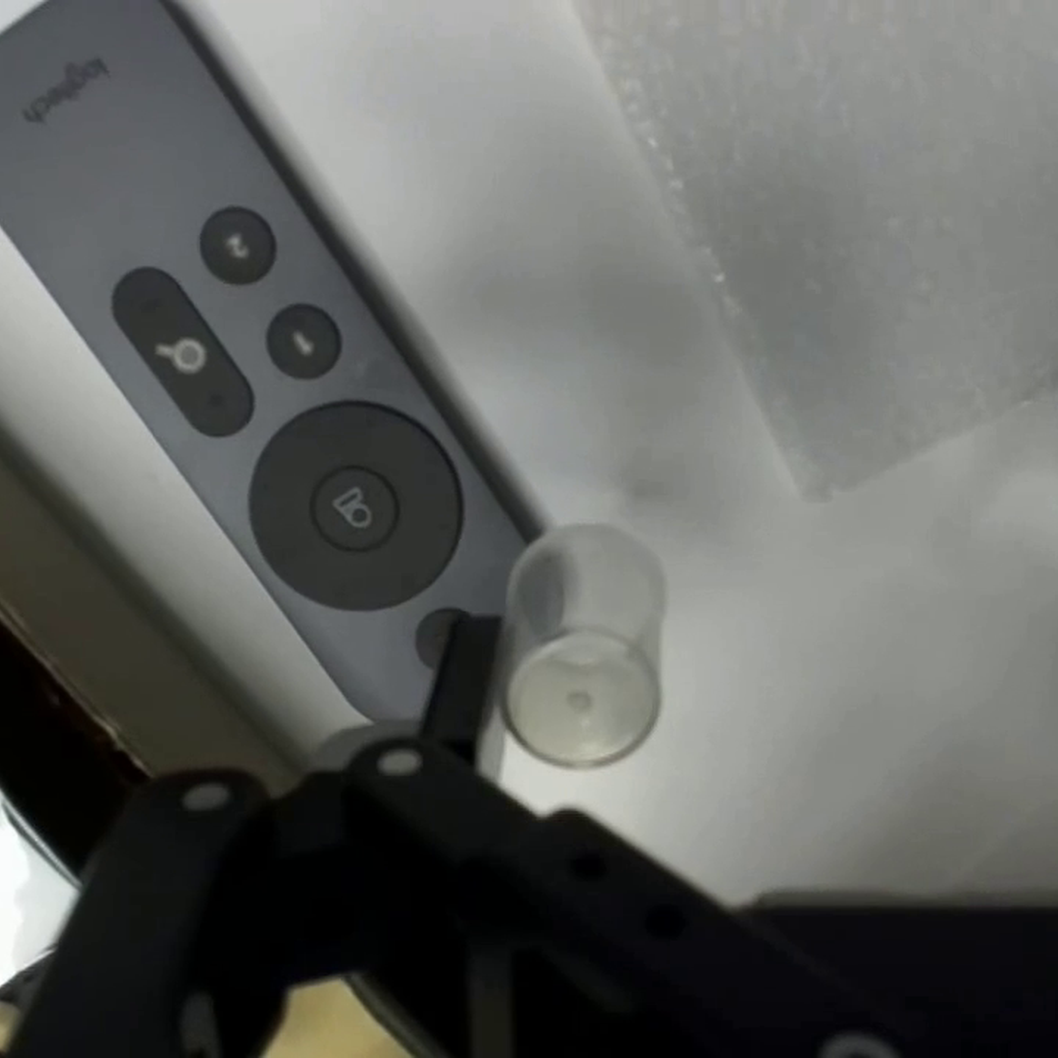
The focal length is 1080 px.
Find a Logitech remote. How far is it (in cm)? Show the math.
Location: (216, 331)
Endpoints: (143, 420), (345, 274)
Span in the image = √((345 − 143)² + (420 − 274)²) = 249 px
Actual span ≈ 4.5 cm
Distance = focal length × actual span ÷ span in the image = 1080 × 4.5 ÷ 249 = 19.5 cm
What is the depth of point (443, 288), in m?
0.19
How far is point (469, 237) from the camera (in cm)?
19.2
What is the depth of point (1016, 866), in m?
0.22
